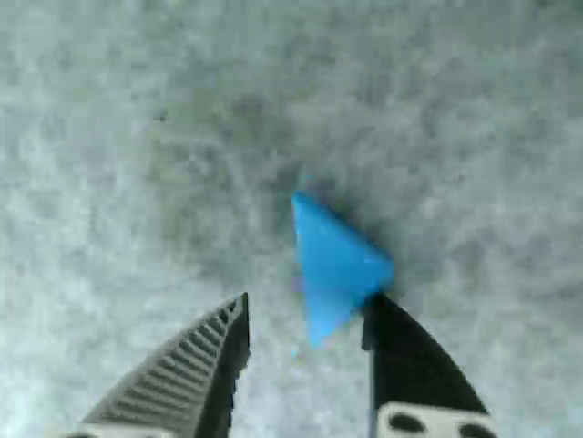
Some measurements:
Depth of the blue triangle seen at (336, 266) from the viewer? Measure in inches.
4.2 inches
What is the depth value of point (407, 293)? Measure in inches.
4.3 inches
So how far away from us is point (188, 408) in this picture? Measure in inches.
3.0 inches
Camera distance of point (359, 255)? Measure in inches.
4.1 inches
